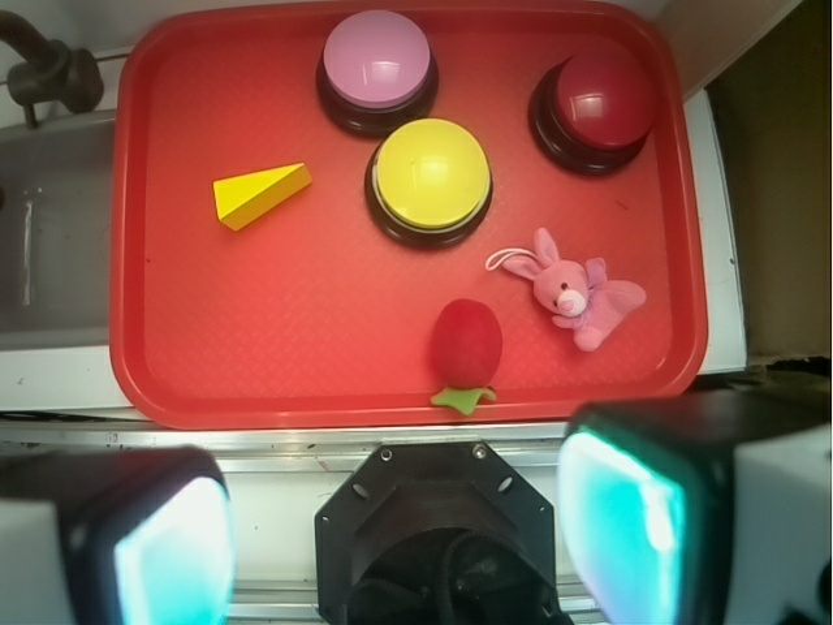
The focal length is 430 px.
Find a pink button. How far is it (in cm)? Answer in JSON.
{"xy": [378, 64], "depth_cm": 27.0}
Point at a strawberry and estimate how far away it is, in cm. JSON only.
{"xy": [466, 345], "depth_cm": 25.7}
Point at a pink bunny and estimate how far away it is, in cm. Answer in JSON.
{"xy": [573, 293], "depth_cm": 26.2}
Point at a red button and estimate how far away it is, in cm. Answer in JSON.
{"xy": [601, 102], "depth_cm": 27.5}
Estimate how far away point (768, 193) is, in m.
0.279
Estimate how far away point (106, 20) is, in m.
0.293
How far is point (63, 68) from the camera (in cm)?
28.2
